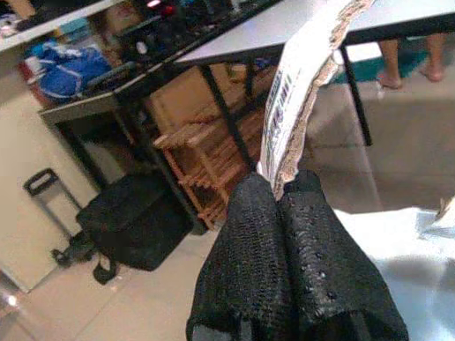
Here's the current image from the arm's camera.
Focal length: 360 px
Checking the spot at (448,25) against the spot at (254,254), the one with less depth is the spot at (254,254).
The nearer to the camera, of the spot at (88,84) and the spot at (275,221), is the spot at (275,221).
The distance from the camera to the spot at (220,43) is 99 centimetres.
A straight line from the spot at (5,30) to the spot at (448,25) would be 155 centimetres long.
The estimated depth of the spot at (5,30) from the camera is 143 centimetres.
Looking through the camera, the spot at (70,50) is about 145 centimetres away.
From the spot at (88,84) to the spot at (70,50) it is 21 centimetres.
